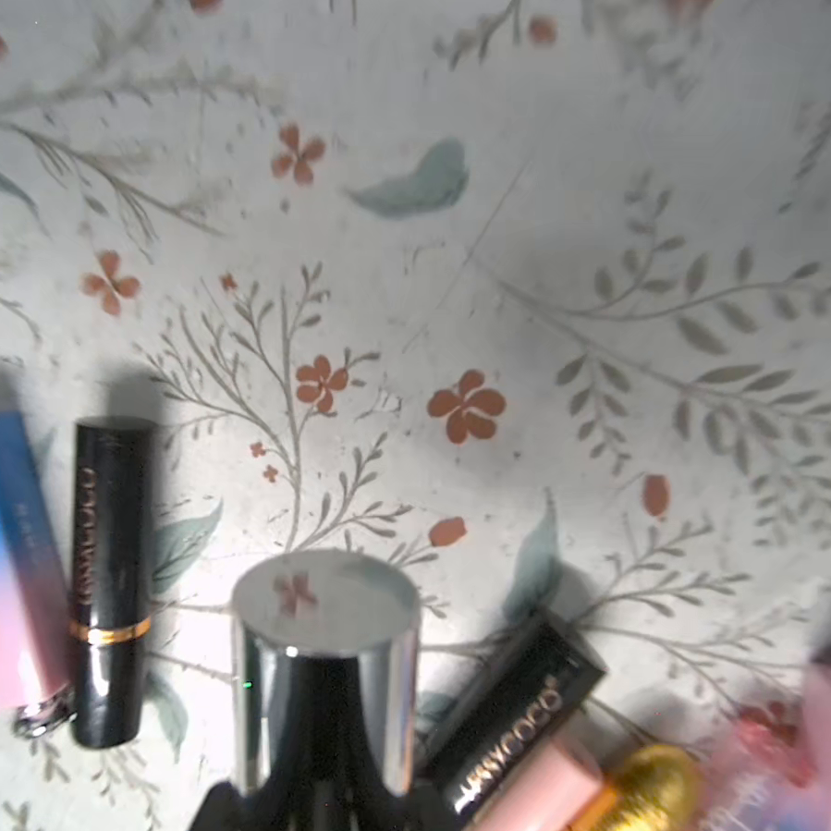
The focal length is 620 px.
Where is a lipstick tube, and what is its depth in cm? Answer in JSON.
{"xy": [114, 442], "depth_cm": 13.8}
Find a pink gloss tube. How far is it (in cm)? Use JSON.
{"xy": [557, 781], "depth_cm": 14.5}
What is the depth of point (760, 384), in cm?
13.5
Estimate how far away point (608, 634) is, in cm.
15.0
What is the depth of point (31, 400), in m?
0.158
